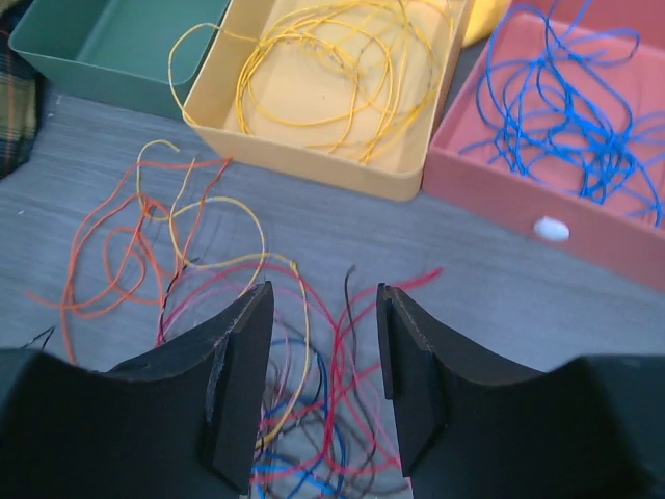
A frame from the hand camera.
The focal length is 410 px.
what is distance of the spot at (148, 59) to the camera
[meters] Its depth is about 0.395 m.
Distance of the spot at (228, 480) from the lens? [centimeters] 9.0 cm, roughly.
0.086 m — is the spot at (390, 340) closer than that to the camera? no
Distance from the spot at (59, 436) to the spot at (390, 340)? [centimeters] About 10.6 cm.
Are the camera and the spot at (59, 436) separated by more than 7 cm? no
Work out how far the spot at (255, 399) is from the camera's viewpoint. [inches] About 4.6 in from the camera.
